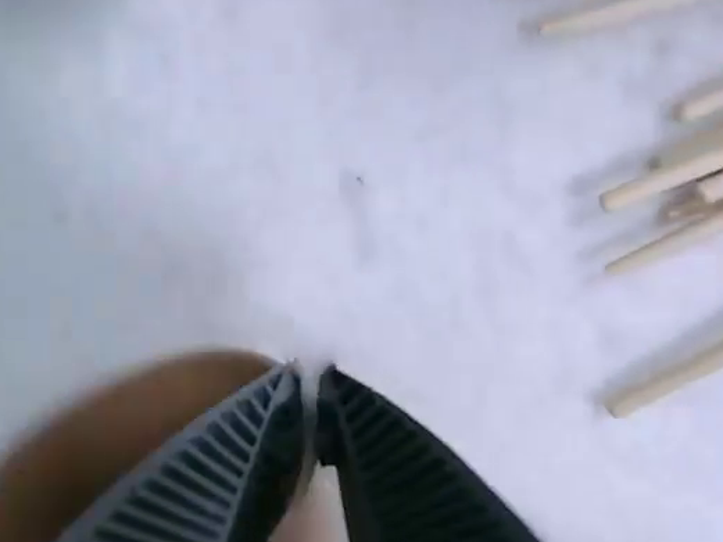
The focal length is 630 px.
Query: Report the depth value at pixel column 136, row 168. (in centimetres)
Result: 17.0 cm
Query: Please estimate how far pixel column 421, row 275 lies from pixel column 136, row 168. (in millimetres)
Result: 83 mm
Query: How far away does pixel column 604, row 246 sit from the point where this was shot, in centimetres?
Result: 15.7 cm
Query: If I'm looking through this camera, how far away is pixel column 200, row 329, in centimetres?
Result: 17.7 cm
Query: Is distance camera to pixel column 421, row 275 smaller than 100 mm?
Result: nope
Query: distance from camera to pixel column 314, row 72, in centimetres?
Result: 15.7 cm
